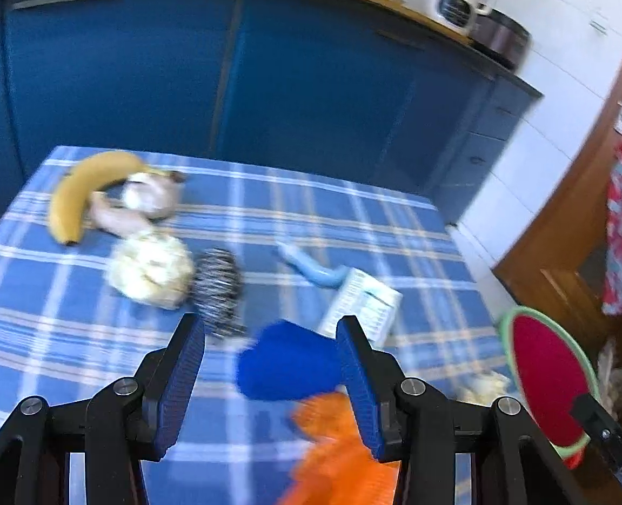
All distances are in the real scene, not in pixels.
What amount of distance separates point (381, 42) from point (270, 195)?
1.566ft

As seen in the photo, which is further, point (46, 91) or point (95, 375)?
point (46, 91)

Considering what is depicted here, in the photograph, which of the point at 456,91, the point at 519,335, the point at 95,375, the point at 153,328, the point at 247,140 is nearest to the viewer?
the point at 95,375

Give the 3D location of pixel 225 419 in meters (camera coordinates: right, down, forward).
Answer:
(-0.056, 0.116, 0.204)

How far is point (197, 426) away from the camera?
19.3cm

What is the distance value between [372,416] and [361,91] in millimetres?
726

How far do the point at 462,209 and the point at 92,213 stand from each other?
1530mm

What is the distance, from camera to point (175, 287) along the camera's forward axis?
22.6 centimetres

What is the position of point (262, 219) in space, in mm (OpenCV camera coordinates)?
(-51, -36, 351)

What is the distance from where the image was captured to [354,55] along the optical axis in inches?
23.32

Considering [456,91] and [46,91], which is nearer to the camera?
[46,91]

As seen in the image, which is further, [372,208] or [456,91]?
[456,91]

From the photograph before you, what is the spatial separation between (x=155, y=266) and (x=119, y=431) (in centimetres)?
18.1

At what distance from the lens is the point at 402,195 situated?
1.595ft

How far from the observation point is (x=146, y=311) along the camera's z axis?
238 mm

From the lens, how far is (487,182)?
4.483 feet

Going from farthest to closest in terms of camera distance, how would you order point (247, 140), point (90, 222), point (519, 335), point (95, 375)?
point (247, 140), point (519, 335), point (90, 222), point (95, 375)

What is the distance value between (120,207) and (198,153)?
0.34m

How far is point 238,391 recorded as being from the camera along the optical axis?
222 mm

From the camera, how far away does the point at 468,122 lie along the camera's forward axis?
0.97 metres

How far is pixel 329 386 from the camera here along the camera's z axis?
215mm

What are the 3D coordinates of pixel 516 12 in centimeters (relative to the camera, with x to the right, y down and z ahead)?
(94.6, -101.0, 95.7)

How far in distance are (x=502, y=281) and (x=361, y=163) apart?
982 mm
